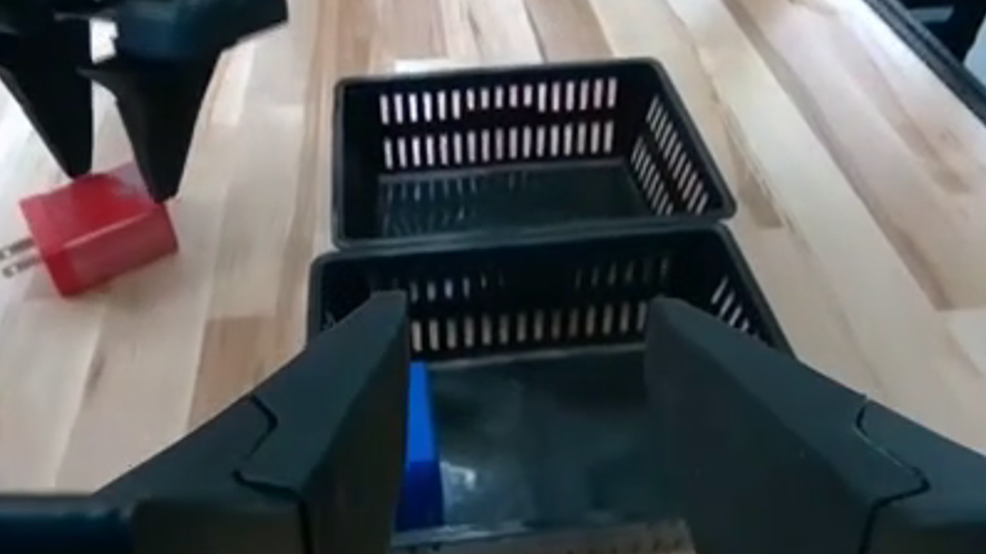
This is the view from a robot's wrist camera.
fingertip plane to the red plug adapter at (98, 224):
239 mm
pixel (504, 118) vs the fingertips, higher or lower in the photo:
Higher
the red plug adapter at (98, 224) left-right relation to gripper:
Left
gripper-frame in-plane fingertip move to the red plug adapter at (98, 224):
171 mm left, then 76 mm down
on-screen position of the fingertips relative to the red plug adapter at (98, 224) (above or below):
Below
